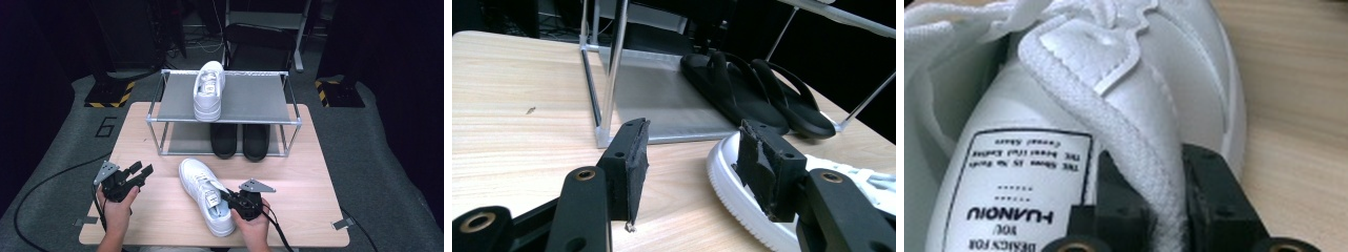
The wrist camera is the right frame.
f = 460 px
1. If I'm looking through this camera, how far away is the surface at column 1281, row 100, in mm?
Approximately 214 millimeters.
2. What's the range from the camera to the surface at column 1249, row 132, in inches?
8.1 inches, roughly.
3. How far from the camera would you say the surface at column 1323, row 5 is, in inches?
That's 9.9 inches.
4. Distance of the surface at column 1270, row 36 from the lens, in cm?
24.8 centimeters, roughly.
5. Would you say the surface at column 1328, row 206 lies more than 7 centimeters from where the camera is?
Yes
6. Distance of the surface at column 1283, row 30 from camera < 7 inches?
No
